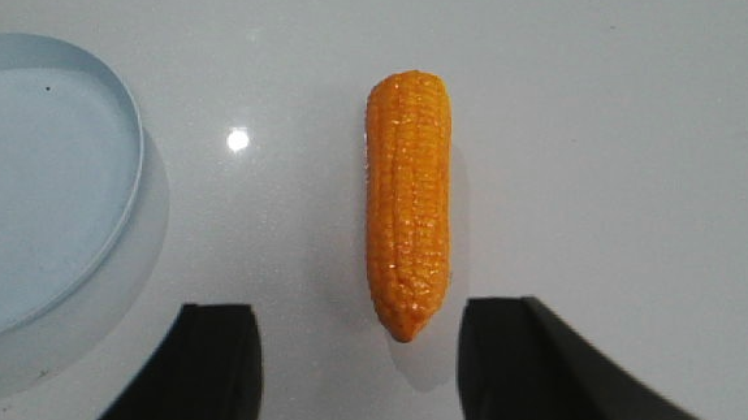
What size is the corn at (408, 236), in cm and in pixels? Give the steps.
Actual size ≈ 13.3 cm
Edge pixels: (408, 72), (408, 341)
Size in the image = 341 - 72 = 269 px
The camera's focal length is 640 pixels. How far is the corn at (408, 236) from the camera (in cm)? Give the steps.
Depth = focal length * actual size / size in the image = 640 * 13.3 / 269 = 31.6 cm
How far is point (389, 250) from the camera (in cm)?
28.8
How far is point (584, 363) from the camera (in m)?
0.089
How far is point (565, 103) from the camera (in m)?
0.365
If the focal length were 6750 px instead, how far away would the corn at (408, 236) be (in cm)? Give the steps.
Depth = focal length * actual size / size in the image = 6750 * 13.3 / 269 = 333.7 cm
